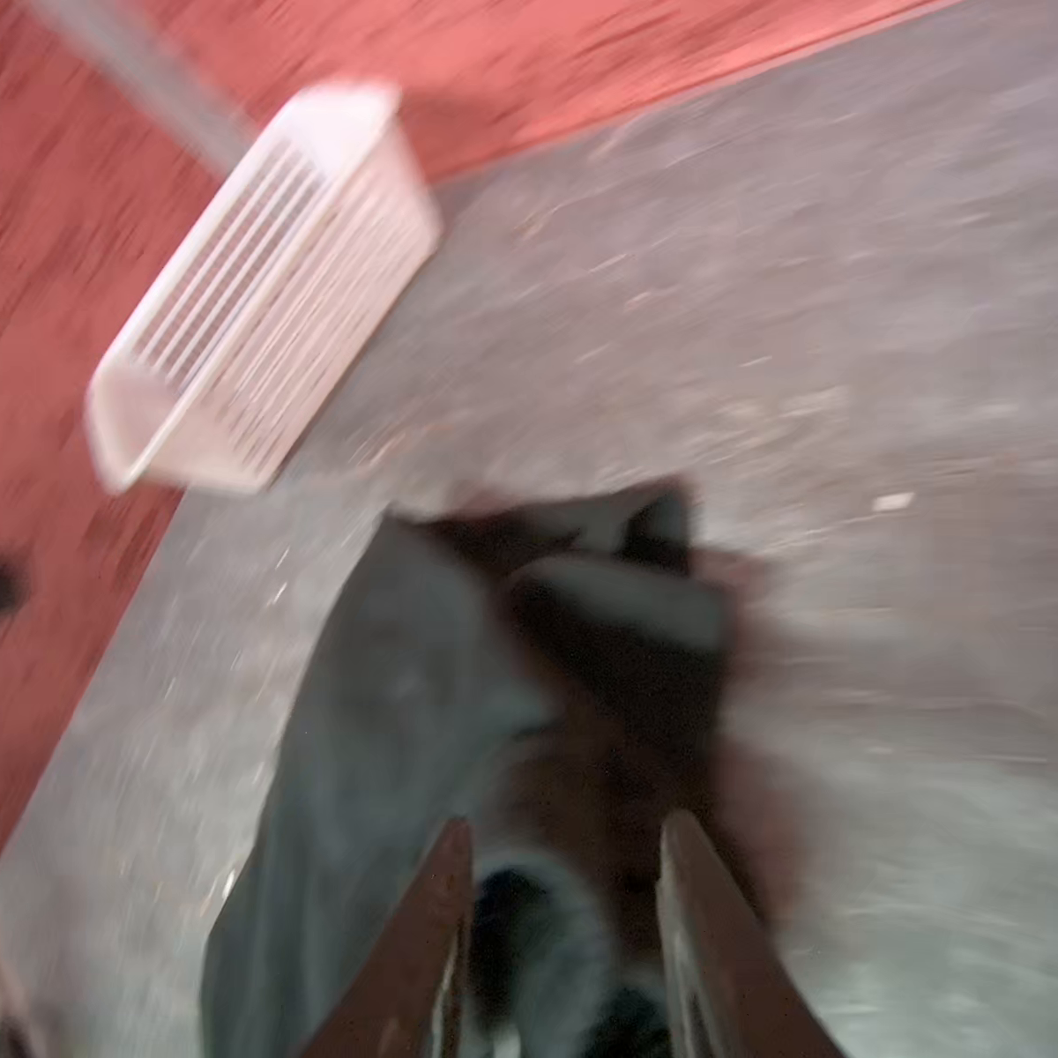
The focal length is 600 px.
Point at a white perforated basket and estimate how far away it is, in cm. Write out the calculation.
Location: (311, 240)
Edge pixels: (146, 476), (394, 121)
Apparent size = √((394 − 146)² + (476 − 121)²) = 433 px
Physical size ≈ 30.7 cm
Depth = focal length × physical size / apparent size = 600 × 30.7 / 433 = 42.5 cm
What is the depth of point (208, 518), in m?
0.58
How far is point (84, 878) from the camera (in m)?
0.45
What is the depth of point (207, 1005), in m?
0.26
